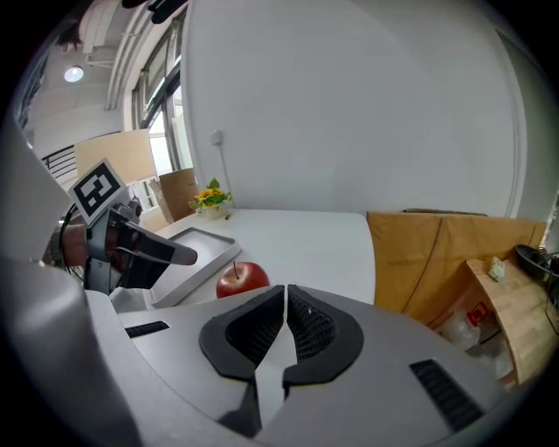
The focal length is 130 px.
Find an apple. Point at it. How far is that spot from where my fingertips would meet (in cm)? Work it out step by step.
Where the fingertips would meet: pixel (276, 284), depth ≈ 10.7 cm
Apple: pixel (243, 278), depth ≈ 16.0 cm
Ahead = object depth - fingertip depth = 16.0 - 10.7 = 5.3 cm
Right of the fingertips ≈ -4.7 cm
Down from the fingertips ≈ 2.0 cm
Straight-line distance = sqrt(ahead^2 + right^2 + down^2) = sqrt(5.3^2 + (-4.7)^2 + 2.0^2) = 7.4 cm
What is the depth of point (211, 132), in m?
0.75
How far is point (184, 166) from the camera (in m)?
1.53
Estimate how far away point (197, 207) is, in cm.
65.3
